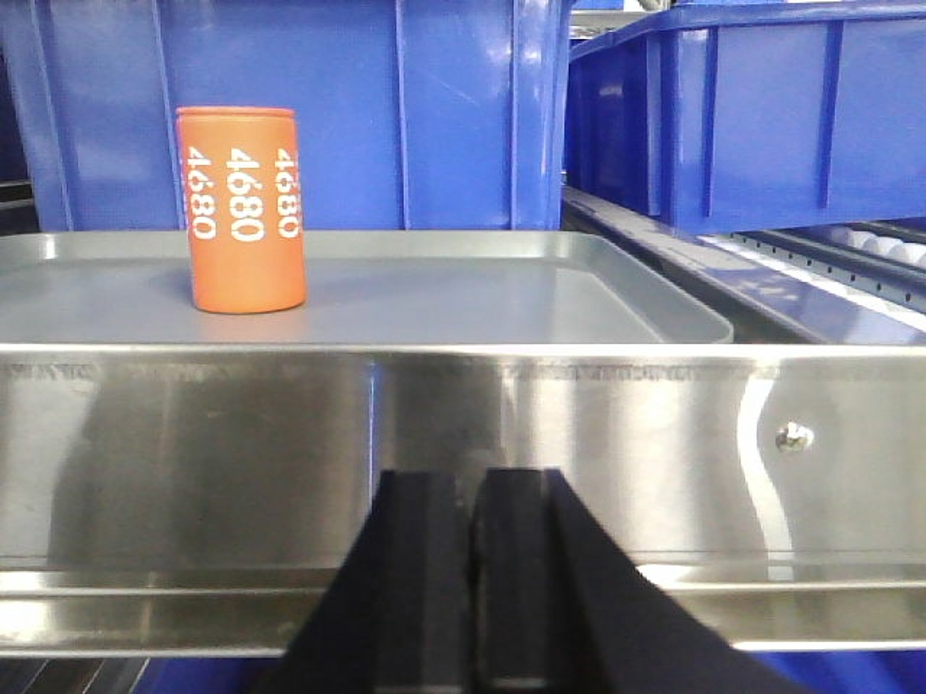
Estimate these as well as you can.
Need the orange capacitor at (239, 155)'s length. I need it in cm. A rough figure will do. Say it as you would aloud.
eight centimetres
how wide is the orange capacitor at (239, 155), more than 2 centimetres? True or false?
true
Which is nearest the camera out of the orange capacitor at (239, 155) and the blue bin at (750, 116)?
the orange capacitor
